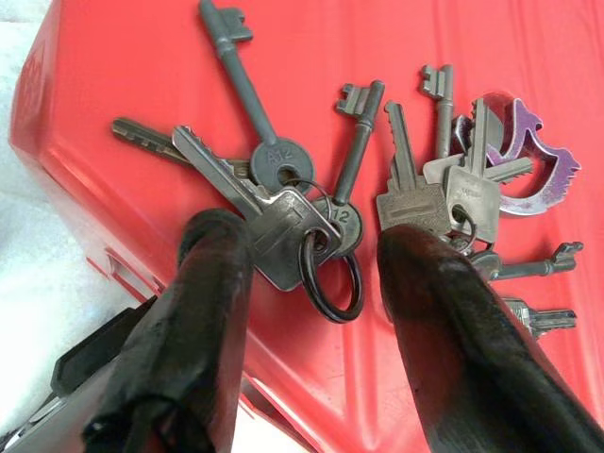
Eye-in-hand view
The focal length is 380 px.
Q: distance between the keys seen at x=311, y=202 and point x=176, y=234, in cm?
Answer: The distance is about 4.0 cm.
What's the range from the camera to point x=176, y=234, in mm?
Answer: Estimated at 100 mm.
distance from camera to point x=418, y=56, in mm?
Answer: 140 mm or so.
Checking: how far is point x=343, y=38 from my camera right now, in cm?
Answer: Approximately 12.8 cm.
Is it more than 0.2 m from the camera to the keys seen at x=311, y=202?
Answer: No.
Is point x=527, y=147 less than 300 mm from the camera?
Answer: Yes.
